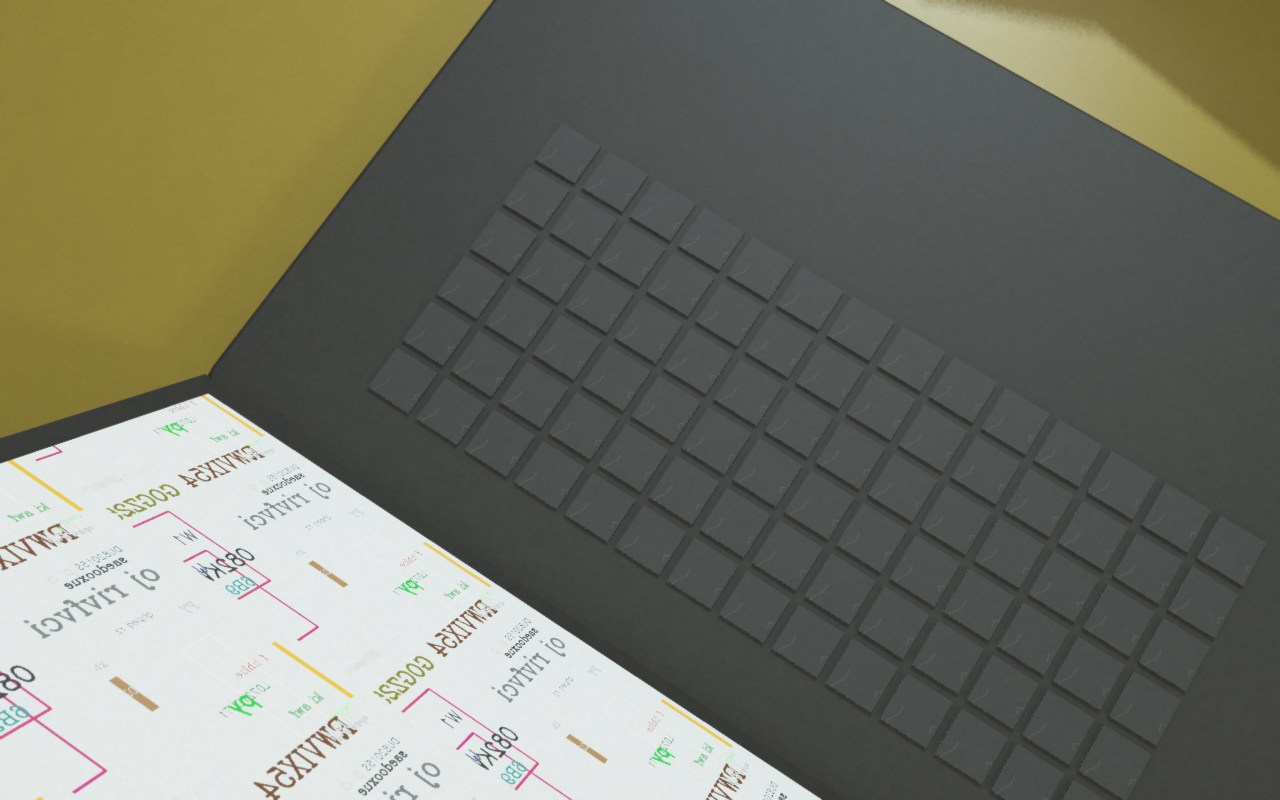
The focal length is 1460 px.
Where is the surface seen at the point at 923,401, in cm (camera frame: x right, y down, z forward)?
(9.0, 0.0, 46.7)

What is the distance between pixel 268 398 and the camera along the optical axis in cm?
46.9

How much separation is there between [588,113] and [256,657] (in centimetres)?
22.6

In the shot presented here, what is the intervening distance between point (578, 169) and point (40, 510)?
20.7cm

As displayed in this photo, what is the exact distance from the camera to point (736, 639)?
44.6 centimetres

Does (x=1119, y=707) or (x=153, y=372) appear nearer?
(x=1119, y=707)

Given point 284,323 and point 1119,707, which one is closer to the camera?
point 1119,707

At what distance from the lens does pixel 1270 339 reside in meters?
0.47

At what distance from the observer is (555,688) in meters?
0.41

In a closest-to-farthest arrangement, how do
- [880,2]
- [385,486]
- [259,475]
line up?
[259,475], [385,486], [880,2]

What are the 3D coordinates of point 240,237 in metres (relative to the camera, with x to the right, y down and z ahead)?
(-0.136, -0.055, 0.497)

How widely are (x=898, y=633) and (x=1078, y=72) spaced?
0.692 feet

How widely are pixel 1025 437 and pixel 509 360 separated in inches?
6.53

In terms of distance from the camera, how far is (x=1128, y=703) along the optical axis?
17.29 inches

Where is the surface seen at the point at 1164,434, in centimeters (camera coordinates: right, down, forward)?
(16.6, 1.1, 46.3)

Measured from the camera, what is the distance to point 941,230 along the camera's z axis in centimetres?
48.3

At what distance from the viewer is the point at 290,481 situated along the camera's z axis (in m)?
0.44

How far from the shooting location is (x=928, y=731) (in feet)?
1.44

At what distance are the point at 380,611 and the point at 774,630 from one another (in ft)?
0.40

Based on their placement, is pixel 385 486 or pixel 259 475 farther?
pixel 385 486

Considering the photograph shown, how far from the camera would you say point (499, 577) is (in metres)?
0.45

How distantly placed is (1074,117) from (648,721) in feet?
0.81

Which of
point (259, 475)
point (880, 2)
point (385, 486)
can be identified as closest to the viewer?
point (259, 475)
